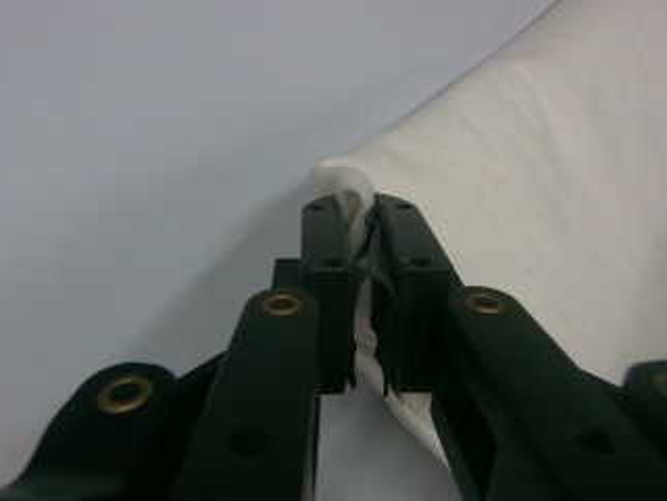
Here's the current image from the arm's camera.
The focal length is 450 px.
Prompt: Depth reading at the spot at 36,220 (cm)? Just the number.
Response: 12.2

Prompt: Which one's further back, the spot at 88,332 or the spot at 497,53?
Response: spot at 497,53

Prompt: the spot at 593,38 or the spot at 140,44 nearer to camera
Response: spot at 140,44

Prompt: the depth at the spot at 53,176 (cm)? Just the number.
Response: 12.7

